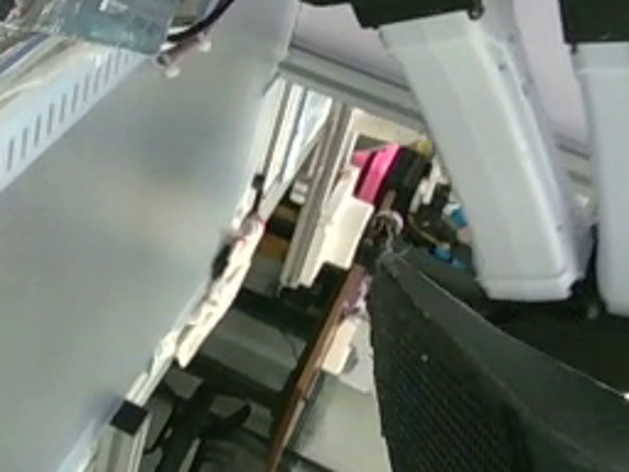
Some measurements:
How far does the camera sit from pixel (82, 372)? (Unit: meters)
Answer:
0.659 m
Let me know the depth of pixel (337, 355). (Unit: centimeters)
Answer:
420.8 cm
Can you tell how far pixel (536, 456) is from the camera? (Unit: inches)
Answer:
3.2 in
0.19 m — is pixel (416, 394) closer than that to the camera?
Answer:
yes
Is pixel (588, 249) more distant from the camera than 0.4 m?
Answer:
yes
